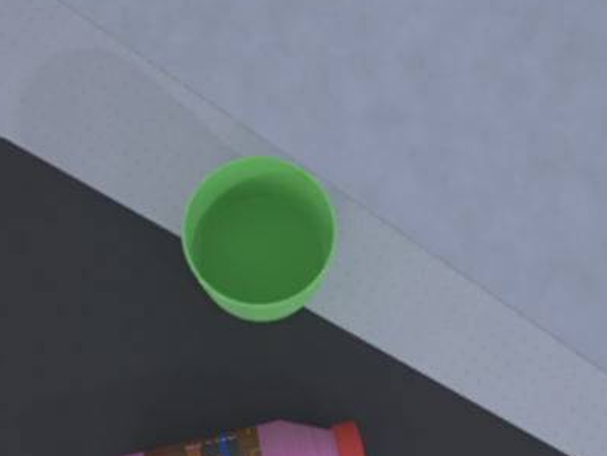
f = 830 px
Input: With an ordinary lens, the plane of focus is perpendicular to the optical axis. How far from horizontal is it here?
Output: 12 degrees
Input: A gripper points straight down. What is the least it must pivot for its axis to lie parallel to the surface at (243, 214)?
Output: 90 degrees
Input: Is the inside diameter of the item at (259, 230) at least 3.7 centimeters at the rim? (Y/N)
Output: Y
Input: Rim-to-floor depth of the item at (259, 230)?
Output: 7.4 centimeters
